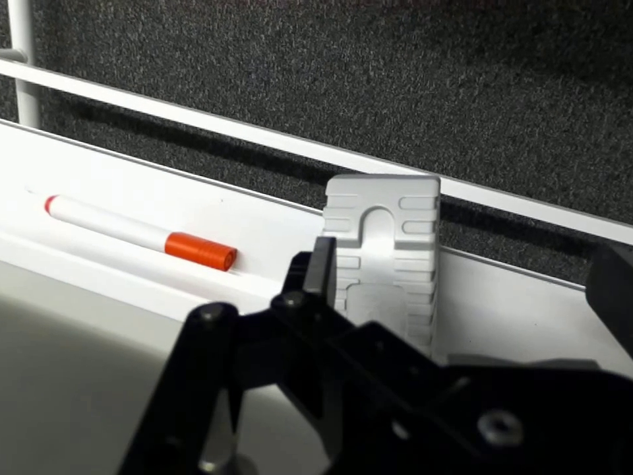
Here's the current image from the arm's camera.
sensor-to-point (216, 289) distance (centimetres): 31.1
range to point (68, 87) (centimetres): 85.8
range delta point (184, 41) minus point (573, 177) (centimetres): 13.3
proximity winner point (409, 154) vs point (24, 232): point (24, 232)
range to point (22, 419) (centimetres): 54.7
